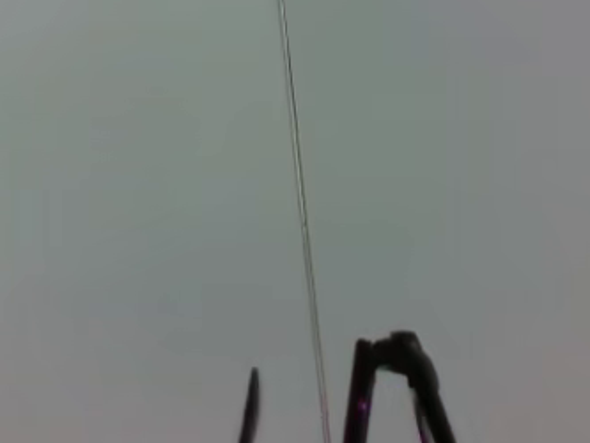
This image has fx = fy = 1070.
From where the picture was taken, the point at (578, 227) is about 0.805 m away.
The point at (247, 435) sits 0.769 m from the camera.
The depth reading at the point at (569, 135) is 0.816 m.
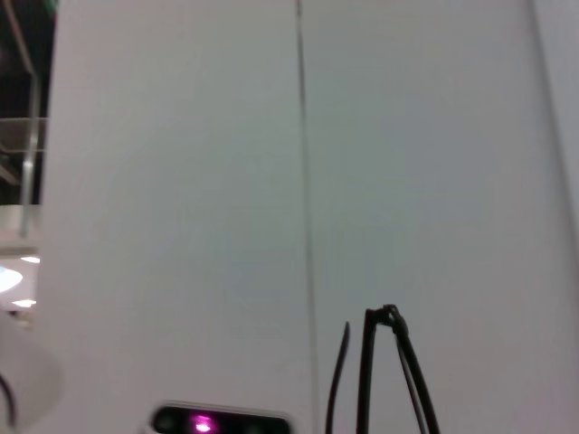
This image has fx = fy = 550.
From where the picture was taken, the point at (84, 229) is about 0.805 m away.
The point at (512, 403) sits 0.747 m from the camera.
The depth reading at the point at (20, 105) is 3.544 m.
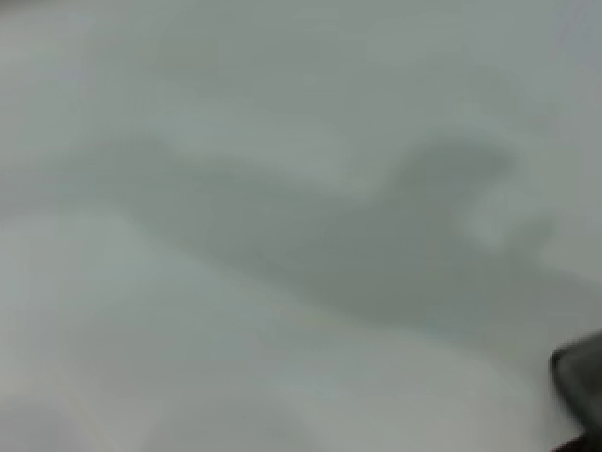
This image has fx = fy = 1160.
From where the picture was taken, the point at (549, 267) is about 0.516 m away.
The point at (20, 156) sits 0.682 m from the camera.
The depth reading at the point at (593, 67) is 0.624 m.
